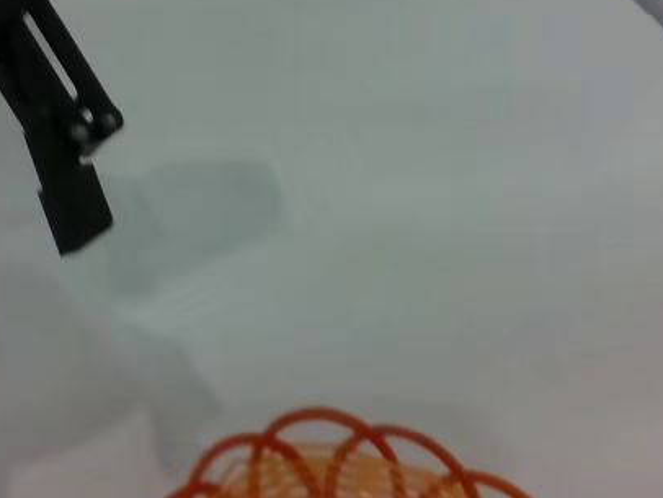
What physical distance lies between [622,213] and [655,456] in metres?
0.144

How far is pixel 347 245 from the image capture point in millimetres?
447

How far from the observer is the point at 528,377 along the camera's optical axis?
0.411m

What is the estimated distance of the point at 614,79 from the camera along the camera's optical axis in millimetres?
585

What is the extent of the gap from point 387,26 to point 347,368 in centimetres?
26.2

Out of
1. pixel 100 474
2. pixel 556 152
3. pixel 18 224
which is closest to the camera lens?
pixel 100 474

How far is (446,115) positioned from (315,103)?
0.071 meters

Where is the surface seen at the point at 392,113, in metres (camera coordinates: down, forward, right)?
(-0.072, 0.525, 0.033)

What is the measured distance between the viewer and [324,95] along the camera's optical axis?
0.525 meters

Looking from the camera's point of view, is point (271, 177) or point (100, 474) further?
point (271, 177)

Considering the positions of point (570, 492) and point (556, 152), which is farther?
point (556, 152)

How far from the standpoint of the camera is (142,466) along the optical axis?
350 mm

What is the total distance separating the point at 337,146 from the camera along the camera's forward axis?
497 millimetres

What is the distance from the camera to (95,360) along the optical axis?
377mm

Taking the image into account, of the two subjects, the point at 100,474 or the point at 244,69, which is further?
the point at 244,69

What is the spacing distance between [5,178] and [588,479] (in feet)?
0.899

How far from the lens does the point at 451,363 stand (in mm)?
409

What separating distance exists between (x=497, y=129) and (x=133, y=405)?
260mm

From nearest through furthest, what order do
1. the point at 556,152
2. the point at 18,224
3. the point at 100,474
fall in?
1. the point at 100,474
2. the point at 18,224
3. the point at 556,152

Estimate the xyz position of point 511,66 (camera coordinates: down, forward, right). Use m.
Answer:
(-0.107, 0.578, 0.105)

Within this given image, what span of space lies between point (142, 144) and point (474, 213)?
163mm

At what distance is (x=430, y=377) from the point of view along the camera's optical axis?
40.2 centimetres

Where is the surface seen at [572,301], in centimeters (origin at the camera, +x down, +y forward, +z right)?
(2.3, 44.7, 10.6)
